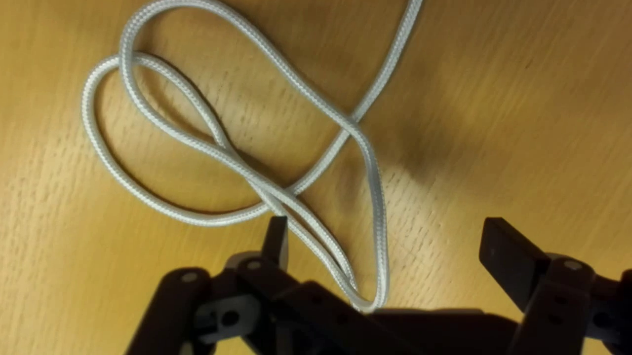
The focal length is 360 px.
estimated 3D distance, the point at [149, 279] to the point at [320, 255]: 10.7 cm
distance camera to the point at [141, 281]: 22.4 cm
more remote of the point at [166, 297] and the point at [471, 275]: The point at [471, 275]
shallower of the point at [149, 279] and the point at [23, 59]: The point at [23, 59]
